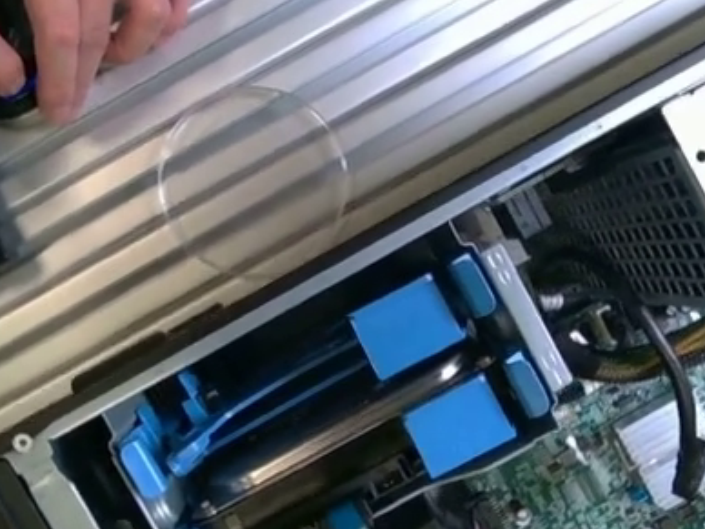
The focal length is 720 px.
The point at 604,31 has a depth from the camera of 37.3 cm.
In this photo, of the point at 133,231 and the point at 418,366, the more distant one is the point at 133,231.
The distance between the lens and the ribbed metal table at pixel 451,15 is 36.7 cm.
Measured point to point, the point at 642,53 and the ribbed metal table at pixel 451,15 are 9.8 cm apart.
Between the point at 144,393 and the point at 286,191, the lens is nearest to the point at 144,393.
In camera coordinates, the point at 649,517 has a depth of 34.9 cm.
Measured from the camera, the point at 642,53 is 37.4 cm away.
